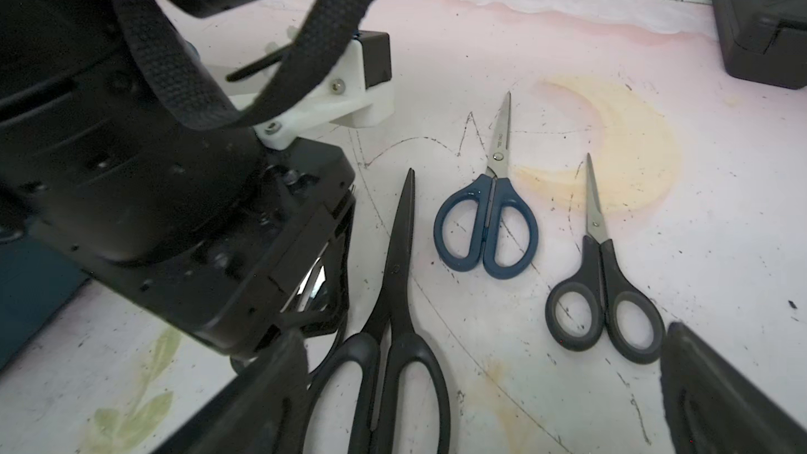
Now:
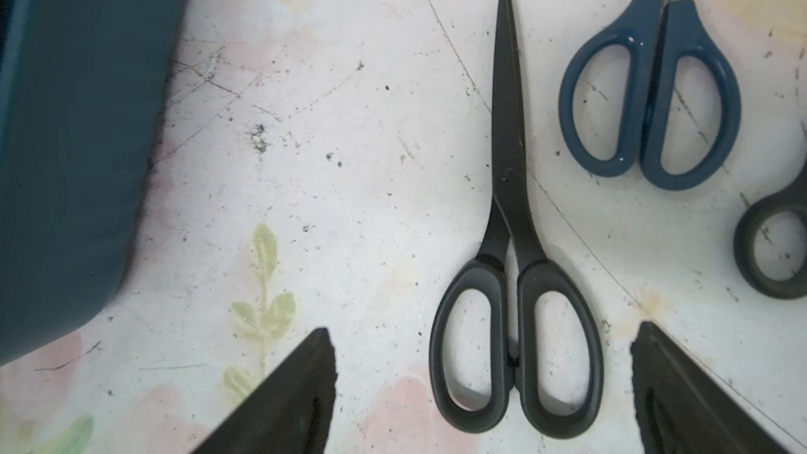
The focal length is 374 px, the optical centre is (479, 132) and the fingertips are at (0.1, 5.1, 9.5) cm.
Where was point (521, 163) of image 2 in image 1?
[406, 264]
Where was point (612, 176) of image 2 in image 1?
[465, 271]
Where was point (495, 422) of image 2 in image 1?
out of view
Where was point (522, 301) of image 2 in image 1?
[389, 368]
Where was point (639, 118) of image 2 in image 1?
[480, 234]
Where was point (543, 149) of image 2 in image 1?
[422, 260]
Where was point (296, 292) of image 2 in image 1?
[178, 390]
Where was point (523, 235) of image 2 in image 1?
[399, 311]
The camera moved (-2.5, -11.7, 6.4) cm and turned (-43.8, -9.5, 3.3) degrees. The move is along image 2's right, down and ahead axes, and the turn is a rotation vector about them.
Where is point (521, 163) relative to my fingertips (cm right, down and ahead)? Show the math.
In image 1: (406, 264)
Lens distortion: small
With the camera's turn undone = (406, 264) rotated by (43.8, 9.5, -3.3) degrees = (470, -35)
Shift in y = -35 - 163 = -198 px
Pixels from centre = -35 - 132 = -167 px
Depth = (focal length · move down - pixels from centre · move ahead) / shift = (374 · (-11.7) - (-167) · 6.4) / (-198) = (-4375.8 - (-1068.8)) / (-198) = -3307 / (-198) = 16.7 cm
Right of the camera = (x - centre x) · depth / focal length = (521 - 479) · 16.7 / 374 = 1.9 cm
Down from the camera = (y - centre y) · depth / focal length = (163 - 132) · 16.7 / 374 = 1.4 cm
From the fingertips = (right, down, depth) - fingertips = (1.9, 1.4, 16.7) - (0.1, 5.1, 9.5) = (1.8, -3.7, 7.2) cm
Between the fingers? no
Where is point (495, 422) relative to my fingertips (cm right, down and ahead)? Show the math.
In image 1: out of view, so can't triangulate
Depth ≈ 15.5 cm
Right of the camera ≈ 0.6 cm
Down from the camera ≈ 11.2 cm
From the fingertips = (right, down, depth) - fingertips = (0.6, 11.2, 15.5) - (0.1, 5.1, 9.5) = (0.5, 6.1, 6.0) cm
Between the fingers? no
